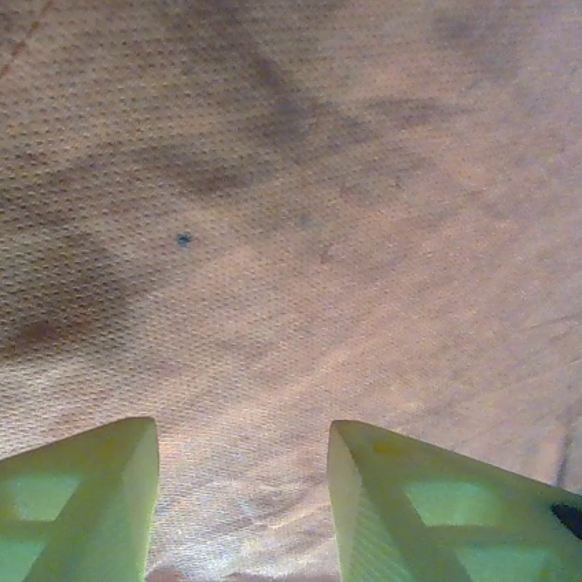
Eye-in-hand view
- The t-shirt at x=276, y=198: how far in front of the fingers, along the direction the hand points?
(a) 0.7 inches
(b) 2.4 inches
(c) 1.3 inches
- (c) 1.3 inches
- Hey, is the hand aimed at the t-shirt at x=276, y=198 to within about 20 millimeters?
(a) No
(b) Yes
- (a) No
